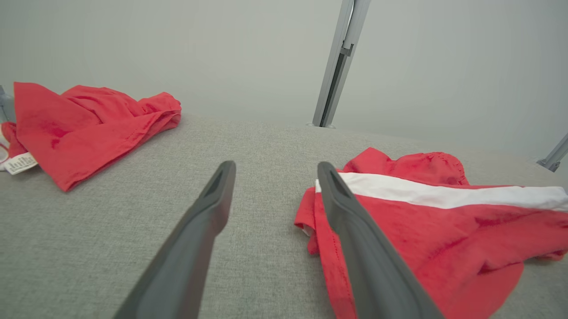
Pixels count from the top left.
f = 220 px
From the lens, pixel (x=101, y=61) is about 60cm away.
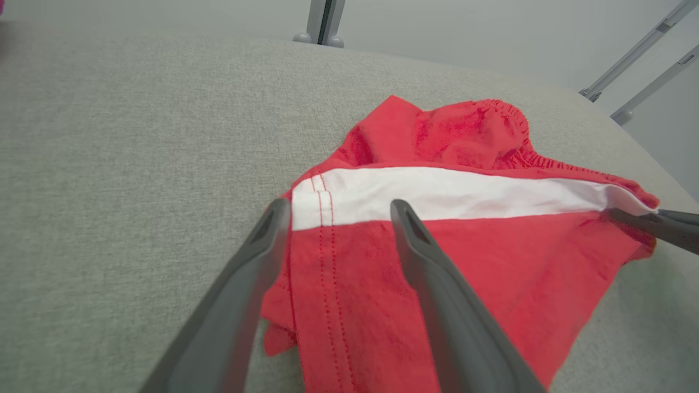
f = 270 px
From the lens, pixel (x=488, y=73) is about 38cm away.
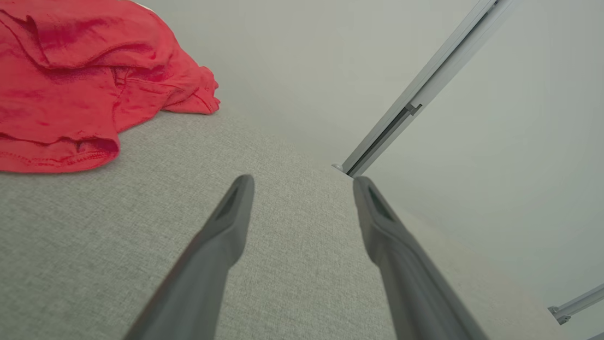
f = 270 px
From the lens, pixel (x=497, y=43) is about 57cm away.
